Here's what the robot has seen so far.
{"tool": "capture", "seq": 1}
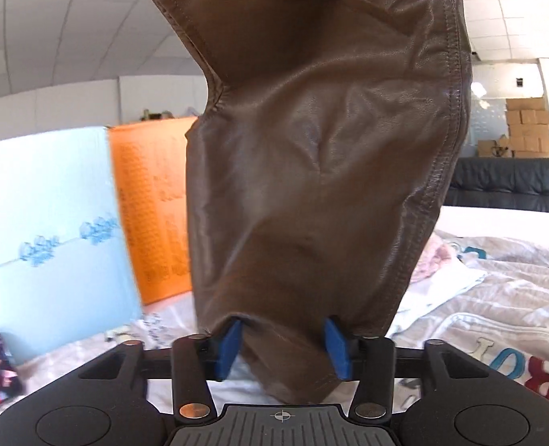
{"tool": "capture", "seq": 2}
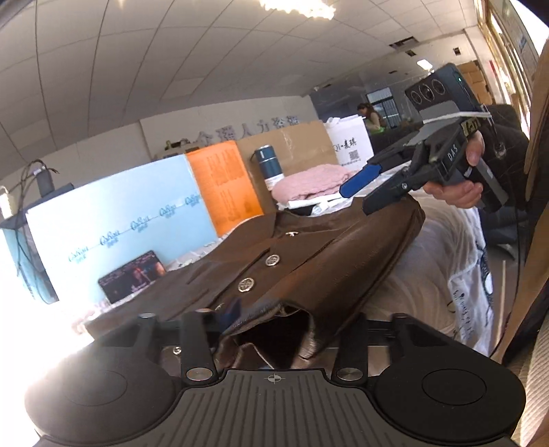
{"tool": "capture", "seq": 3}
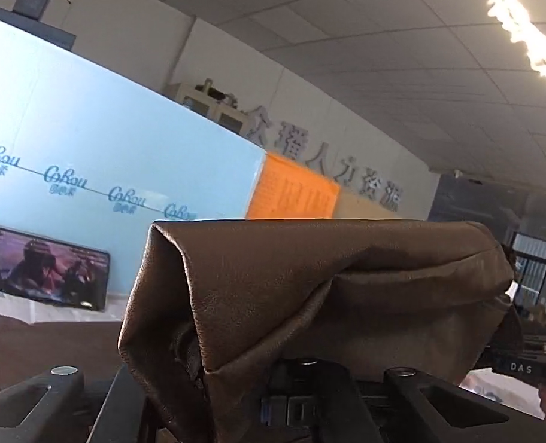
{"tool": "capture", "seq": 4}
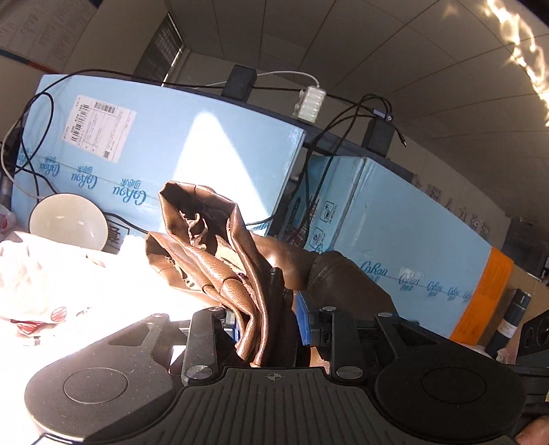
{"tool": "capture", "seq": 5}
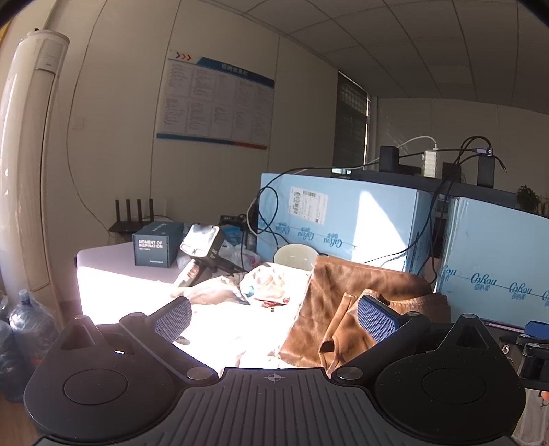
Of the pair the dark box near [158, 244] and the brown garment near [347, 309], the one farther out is the dark box.
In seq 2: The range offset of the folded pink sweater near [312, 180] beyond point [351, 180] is 0.33 m.
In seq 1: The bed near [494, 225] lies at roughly 0.49 m from the camera.
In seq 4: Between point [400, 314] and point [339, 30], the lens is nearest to point [400, 314].
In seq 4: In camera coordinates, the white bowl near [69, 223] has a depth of 0.25 m.
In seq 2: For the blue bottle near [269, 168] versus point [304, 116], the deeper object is point [304, 116].
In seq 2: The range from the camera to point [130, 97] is 2.73 m.
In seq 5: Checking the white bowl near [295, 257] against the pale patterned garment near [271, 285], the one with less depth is the pale patterned garment.
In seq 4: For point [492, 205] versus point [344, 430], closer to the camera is point [344, 430].
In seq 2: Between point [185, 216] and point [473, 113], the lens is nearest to point [473, 113].
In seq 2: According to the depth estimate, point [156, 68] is 2.37 m from the camera.
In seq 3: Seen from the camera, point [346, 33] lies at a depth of 3.50 m.
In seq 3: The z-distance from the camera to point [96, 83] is 0.46 m.
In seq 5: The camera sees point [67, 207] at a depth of 1.29 m.
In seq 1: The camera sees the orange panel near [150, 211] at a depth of 0.47 m.
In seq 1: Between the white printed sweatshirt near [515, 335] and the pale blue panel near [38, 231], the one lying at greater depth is the pale blue panel.
